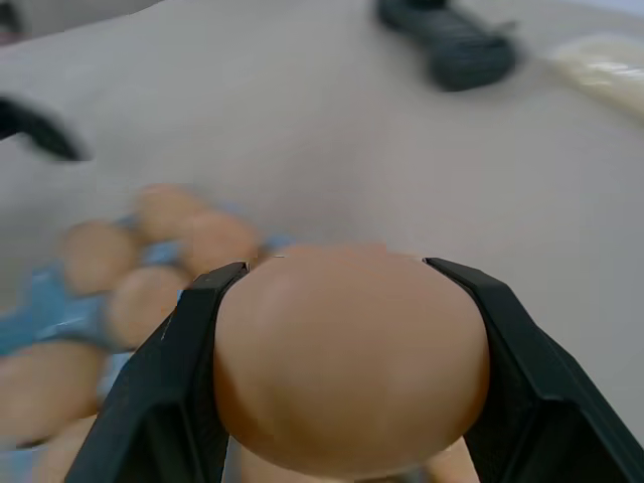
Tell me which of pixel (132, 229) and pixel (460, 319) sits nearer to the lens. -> pixel (460, 319)
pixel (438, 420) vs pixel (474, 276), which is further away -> pixel (474, 276)
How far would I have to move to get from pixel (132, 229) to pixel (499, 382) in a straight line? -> 0.223 meters
